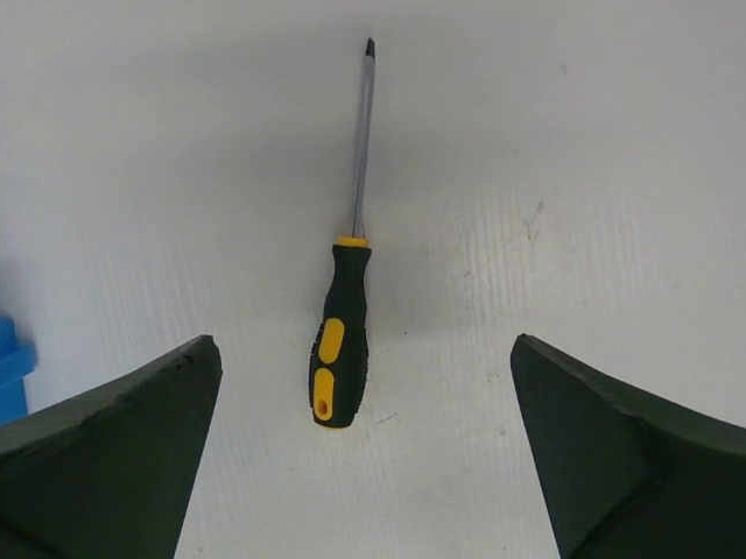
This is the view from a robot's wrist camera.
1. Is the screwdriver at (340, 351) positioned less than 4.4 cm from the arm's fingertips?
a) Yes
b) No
b
